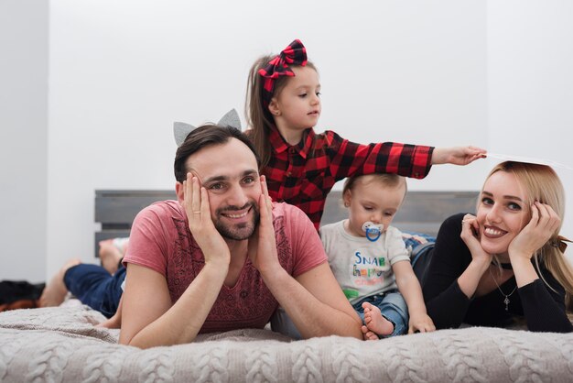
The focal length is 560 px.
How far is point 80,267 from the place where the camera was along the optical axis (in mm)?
2717

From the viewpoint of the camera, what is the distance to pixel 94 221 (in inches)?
137

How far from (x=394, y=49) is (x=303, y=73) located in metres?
1.84

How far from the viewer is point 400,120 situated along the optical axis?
12.0 ft

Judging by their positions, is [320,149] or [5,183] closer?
[320,149]

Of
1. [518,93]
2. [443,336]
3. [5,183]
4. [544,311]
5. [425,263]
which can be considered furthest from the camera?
[5,183]

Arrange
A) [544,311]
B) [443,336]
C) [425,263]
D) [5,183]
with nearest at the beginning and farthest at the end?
1. [443,336]
2. [544,311]
3. [425,263]
4. [5,183]

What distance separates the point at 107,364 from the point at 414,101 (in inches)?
117

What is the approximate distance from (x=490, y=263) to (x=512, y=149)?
1887 mm

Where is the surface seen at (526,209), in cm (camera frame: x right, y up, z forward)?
(67, -5, 155)

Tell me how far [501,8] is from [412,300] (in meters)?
2.62

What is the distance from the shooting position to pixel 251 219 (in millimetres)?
1463

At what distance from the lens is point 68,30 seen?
140 inches

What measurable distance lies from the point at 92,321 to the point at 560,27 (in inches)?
96.2

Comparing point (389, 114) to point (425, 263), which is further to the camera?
point (389, 114)

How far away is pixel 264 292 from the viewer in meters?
1.57

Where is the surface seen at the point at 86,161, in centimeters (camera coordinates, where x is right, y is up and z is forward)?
(-127, 19, 355)

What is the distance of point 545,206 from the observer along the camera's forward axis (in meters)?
1.53

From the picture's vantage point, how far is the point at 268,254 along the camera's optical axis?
1412 mm

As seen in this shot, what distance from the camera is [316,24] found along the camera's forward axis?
11.9ft

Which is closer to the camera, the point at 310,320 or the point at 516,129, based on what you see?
the point at 310,320

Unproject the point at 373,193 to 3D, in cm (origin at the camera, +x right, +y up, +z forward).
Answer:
(29, -1, 188)

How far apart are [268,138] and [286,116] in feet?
0.38
